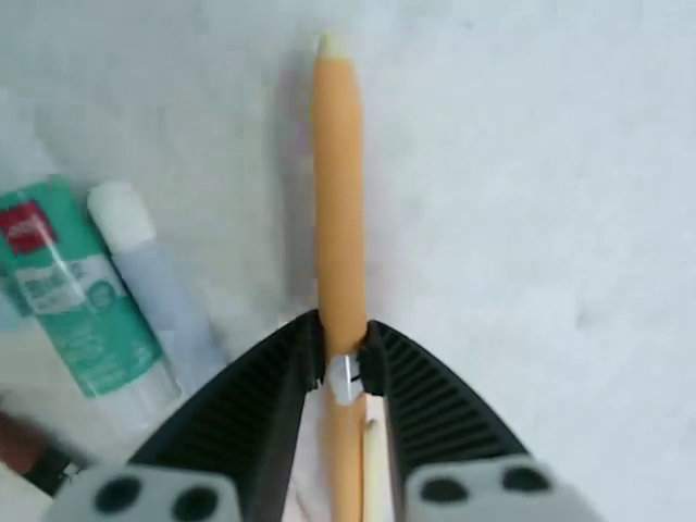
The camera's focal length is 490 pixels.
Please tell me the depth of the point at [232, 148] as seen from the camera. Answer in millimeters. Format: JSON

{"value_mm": 120}

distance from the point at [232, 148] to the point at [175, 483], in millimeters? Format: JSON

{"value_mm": 76}

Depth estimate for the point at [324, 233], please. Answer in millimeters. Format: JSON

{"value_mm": 118}

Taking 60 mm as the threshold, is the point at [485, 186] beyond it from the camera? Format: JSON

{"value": true}

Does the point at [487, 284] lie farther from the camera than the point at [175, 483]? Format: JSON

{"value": true}

